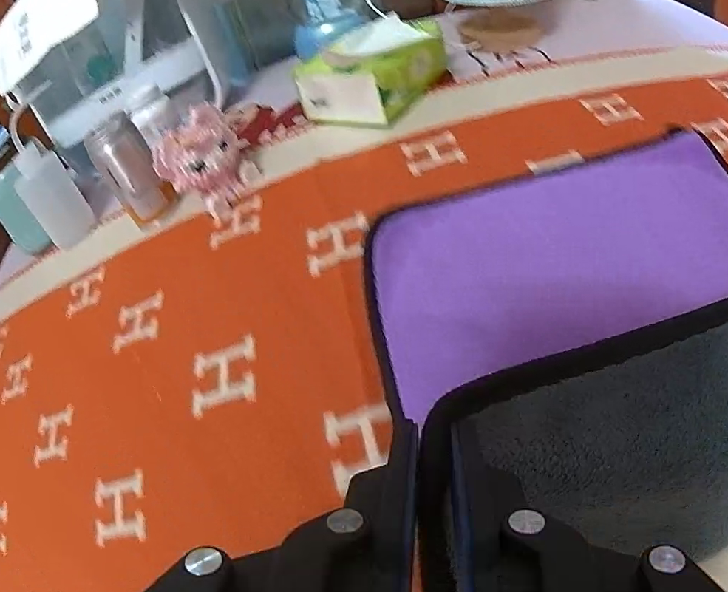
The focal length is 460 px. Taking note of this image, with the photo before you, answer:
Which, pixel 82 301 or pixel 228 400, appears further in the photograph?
pixel 82 301

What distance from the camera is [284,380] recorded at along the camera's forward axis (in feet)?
0.870

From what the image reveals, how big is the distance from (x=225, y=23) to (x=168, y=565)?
2.185 feet

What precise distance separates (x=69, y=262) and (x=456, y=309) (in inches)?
17.05

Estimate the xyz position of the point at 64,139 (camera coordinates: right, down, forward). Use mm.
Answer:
(-402, -208, 481)

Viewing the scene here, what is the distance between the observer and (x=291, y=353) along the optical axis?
275 millimetres

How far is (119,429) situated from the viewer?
0.911 ft

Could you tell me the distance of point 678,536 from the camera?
0.121 m

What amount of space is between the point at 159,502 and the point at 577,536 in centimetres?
25.1

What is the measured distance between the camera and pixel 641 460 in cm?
12.2

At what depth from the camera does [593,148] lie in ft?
1.050

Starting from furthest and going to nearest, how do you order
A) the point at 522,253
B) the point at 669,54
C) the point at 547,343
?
the point at 669,54 → the point at 522,253 → the point at 547,343

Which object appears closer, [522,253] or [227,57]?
[522,253]

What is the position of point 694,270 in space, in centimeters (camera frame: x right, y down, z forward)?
(20.0, -1.8, 22.5)

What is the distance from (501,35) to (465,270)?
36.4cm

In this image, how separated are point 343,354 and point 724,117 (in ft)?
1.353

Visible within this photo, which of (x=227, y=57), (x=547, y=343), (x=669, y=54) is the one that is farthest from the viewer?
(x=227, y=57)

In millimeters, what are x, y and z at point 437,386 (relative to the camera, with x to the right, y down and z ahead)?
(38, 47, 230)

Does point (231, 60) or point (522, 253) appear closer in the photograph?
point (522, 253)

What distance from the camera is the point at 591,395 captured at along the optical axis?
125 mm

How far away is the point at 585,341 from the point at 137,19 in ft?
1.807

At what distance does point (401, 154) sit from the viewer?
0.373 m

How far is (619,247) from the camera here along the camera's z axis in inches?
9.87
